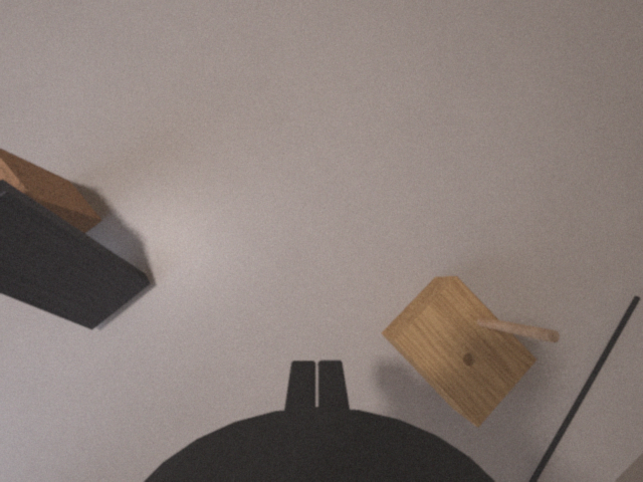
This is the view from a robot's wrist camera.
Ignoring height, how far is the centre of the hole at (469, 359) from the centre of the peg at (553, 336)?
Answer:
roughly 1.1 inches
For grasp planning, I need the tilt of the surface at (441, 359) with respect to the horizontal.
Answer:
roughly 0 degrees
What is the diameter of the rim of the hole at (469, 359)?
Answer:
roughly 0.3 inches
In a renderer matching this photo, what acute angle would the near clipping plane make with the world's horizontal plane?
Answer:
roughly 8 degrees
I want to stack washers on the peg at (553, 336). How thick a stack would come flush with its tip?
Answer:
roughly 2.7 inches
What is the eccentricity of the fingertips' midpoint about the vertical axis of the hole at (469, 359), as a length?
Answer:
roughly 4.5 inches
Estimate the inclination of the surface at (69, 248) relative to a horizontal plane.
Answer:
roughly 57 degrees
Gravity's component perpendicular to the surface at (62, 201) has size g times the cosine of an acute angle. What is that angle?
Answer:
roughly 90 degrees
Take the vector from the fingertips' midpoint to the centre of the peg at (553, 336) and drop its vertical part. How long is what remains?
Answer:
roughly 4.8 inches
